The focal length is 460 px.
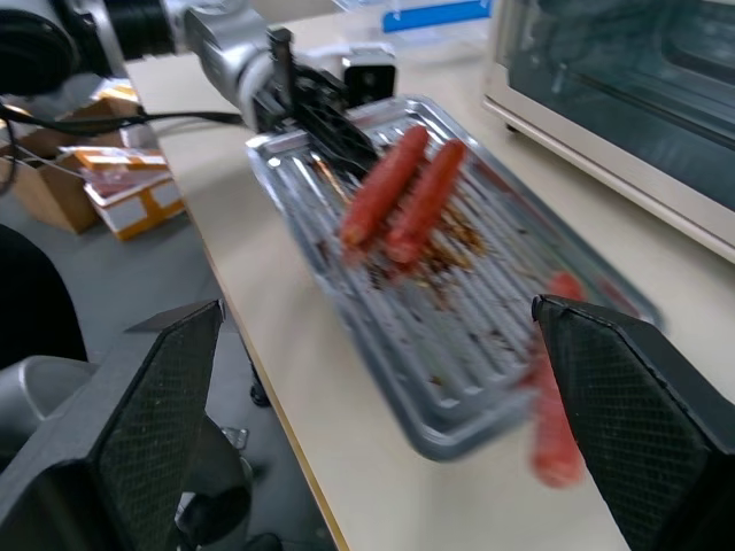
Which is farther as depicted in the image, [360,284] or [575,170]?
[575,170]

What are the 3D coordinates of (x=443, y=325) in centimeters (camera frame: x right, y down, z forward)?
(4.3, 2.7, 24.0)

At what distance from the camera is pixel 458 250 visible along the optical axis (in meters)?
0.27

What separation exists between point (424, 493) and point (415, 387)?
0.152ft

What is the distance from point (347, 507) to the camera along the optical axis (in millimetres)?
199

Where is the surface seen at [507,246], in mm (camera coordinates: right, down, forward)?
(90, -18, 281)

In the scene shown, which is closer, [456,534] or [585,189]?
[456,534]

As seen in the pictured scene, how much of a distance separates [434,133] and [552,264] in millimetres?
124

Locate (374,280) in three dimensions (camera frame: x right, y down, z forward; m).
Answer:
(0.007, 0.003, 0.254)

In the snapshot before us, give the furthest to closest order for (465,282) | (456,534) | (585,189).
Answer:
1. (585,189)
2. (465,282)
3. (456,534)

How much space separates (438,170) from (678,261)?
0.17 meters

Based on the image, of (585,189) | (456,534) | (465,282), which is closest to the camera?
(456,534)

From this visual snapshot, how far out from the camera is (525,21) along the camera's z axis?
0.36m

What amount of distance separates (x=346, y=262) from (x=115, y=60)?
0.24m

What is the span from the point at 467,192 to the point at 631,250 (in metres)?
0.12

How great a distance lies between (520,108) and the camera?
384mm

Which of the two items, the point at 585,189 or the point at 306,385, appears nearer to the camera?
the point at 306,385

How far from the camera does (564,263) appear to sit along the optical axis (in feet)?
0.91

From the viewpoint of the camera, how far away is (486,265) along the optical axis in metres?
0.27

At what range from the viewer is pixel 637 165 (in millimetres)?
312

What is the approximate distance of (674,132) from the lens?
29.3cm

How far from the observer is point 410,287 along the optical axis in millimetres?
254

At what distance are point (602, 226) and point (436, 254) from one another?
141mm
